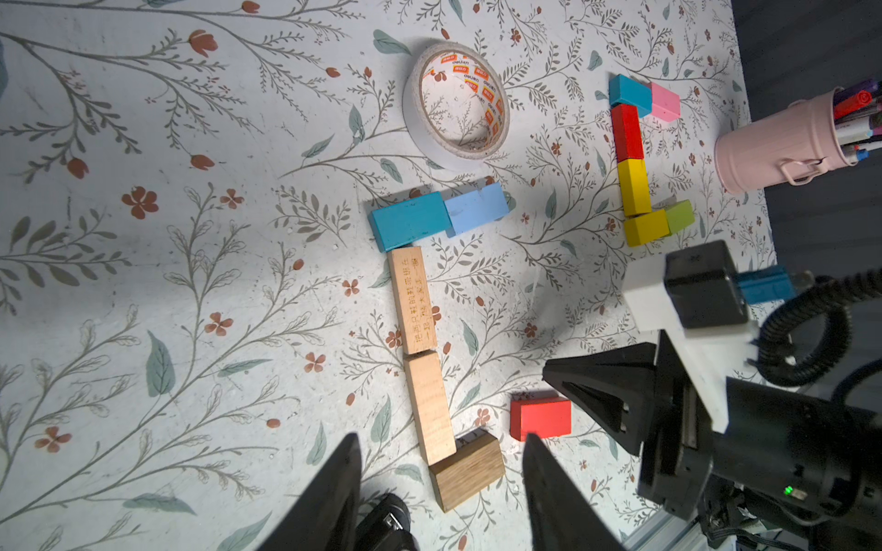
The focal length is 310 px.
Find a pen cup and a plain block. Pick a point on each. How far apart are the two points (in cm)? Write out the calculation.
Pen cup: at (785, 148), depth ≈ 39.3 cm
Plain block: at (409, 221), depth ≈ 23.4 cm
Gap in the image plane ≈ 47.8 cm
Depth gap = 39.3 − 23.4 = 15.9 cm
Distance = √(gap in the image plane² + depth gap²) = √(47.8² + 15.9²) = 50.4 cm
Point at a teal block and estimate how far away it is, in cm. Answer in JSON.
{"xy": [629, 92], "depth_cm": 36.1}
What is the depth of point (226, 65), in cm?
20.1
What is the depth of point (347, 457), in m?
0.082
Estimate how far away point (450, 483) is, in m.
0.233
